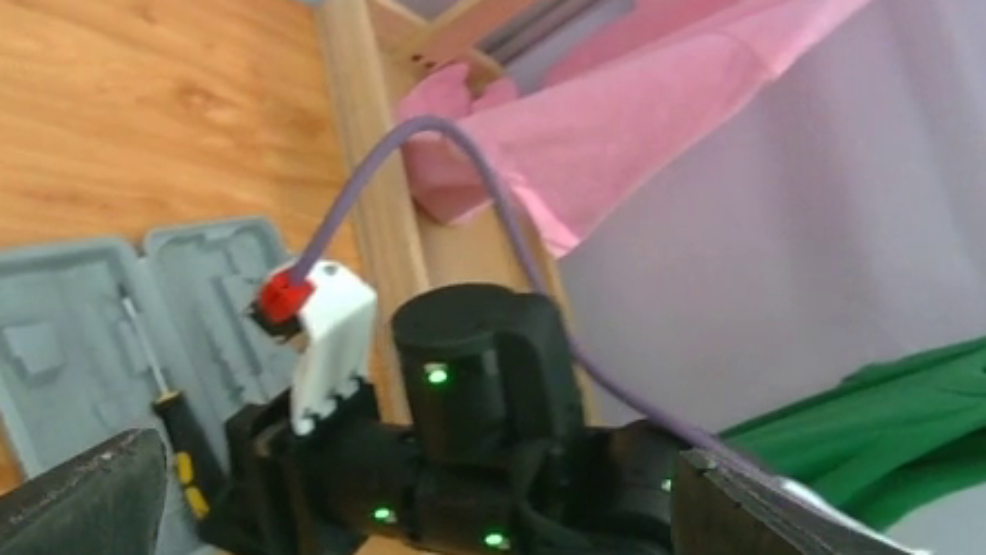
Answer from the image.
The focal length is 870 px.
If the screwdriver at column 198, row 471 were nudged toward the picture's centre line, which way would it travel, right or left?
Right.

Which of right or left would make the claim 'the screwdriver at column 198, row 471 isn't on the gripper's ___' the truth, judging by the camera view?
Right.

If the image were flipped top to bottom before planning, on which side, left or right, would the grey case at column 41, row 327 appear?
Left.

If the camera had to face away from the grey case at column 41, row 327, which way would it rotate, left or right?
Right.

